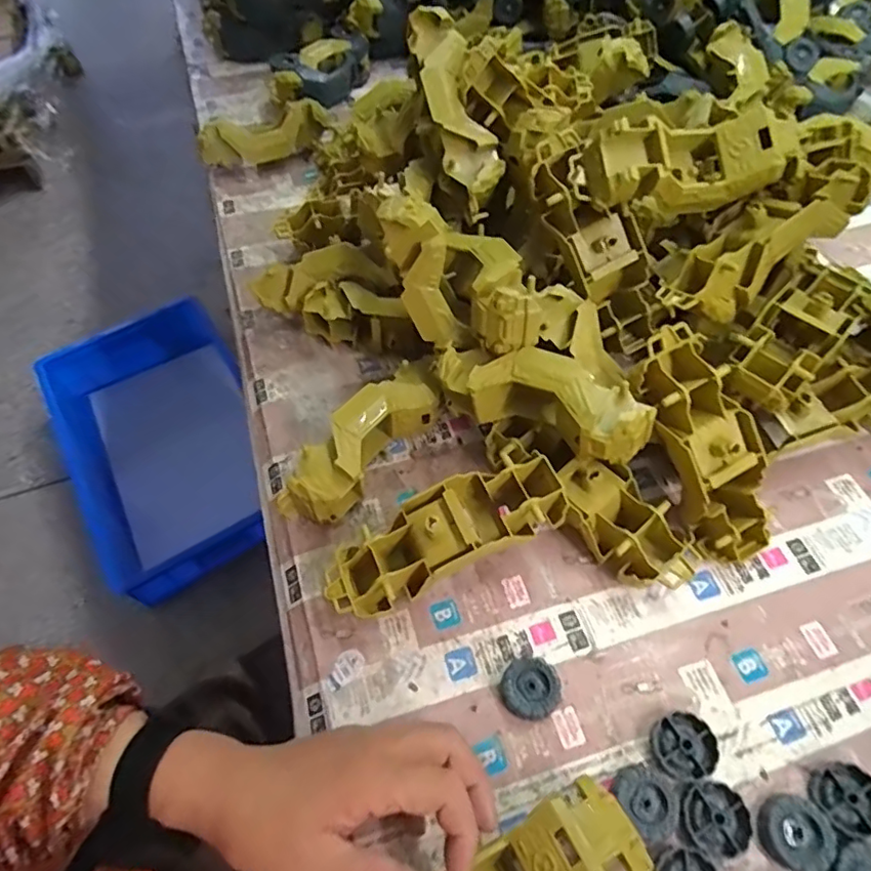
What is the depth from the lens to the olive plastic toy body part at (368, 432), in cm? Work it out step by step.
Edges: (427, 363), (284, 515)
Real span across the line of sight ≈ 16.9 cm
Apparent span = √((427 − 284)² + (515 − 363)²) = 209 px
Focal length ≈ 570 px
Distance from the camera = focal length × real span / apparent span = 570 × 16.9 / 209 = 46.1 cm
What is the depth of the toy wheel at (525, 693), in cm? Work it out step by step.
Edges: (530, 657), (530, 721)
Real span across the line of sight ≈ 4.3 cm
Apparent span = 721 − 657 = 64 px
Distance from the camera = focal length × real span / apparent span = 570 × 4.3 / 64 = 38.3 cm
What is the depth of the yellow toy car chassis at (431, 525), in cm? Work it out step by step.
Edges: (324, 592), (557, 476)
Real span across the line of sight ≈ 18.7 cm
Apparent span = √((557 − 324)² + (592 − 476)²) = 260 px
Distance from the camera = focal length × real span / apparent span = 570 × 18.7 / 260 = 41.0 cm
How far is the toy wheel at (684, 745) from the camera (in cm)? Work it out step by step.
Edges: (649, 745), (718, 745)
Real span across the line of sight ≈ 4.3 cm
Apparent span = 718 − 649 = 69 px
Distance from the camera = focal length × real span / apparent span = 570 × 4.3 / 69 = 35.5 cm
